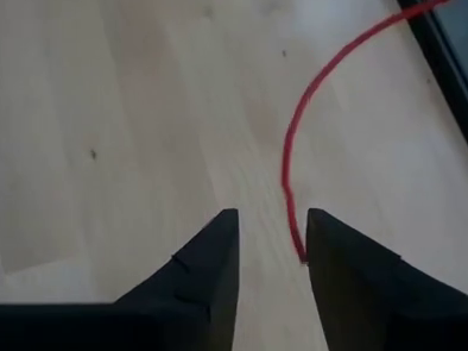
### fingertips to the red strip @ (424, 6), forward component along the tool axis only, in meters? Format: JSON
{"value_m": 0.321}

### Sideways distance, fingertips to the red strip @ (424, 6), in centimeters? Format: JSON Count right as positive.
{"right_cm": 17.9}

